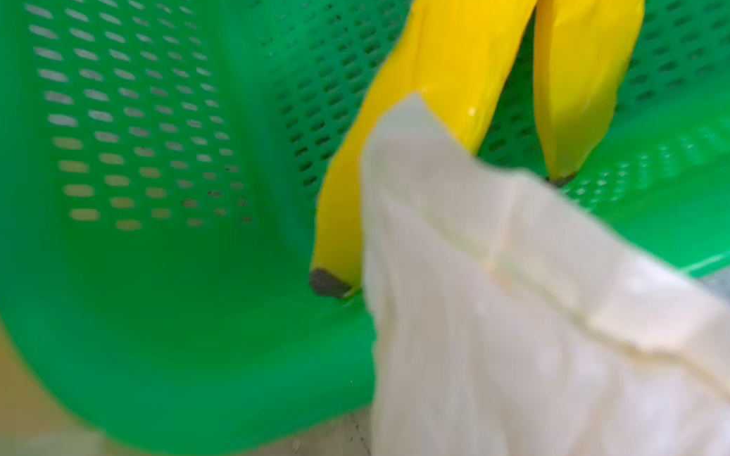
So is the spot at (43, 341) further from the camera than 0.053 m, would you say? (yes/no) yes
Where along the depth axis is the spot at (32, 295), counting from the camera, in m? 0.128 m or so.
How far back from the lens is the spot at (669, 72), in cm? Maybe 15.0 cm.
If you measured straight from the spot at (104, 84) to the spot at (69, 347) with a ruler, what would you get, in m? Straight line: 0.085 m.
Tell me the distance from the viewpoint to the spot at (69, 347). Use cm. Estimated at 12.4 cm.
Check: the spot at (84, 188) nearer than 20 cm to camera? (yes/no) yes
